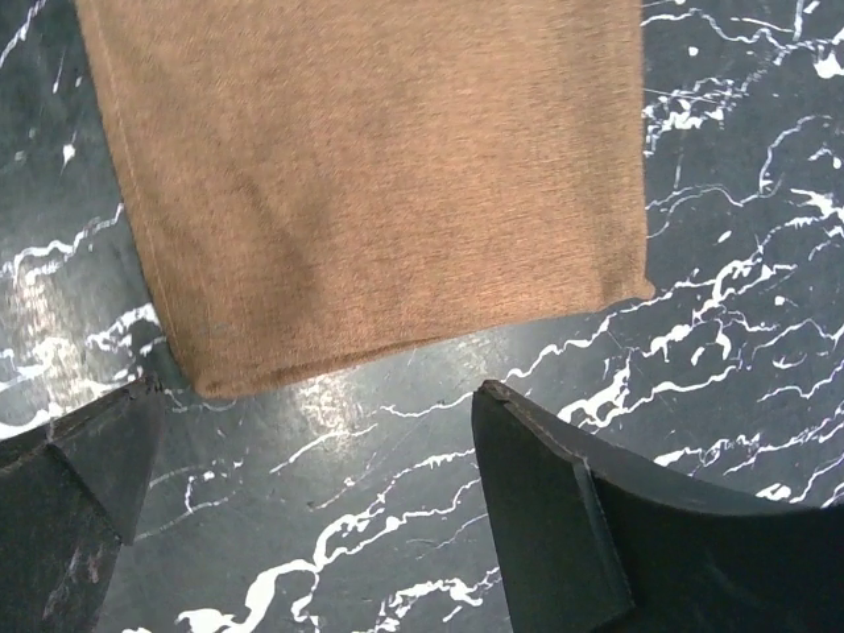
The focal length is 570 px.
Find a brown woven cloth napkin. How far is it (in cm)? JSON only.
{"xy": [376, 150], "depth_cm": 25.0}
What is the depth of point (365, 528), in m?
0.277
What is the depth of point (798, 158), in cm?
33.1
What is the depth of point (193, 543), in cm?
25.5
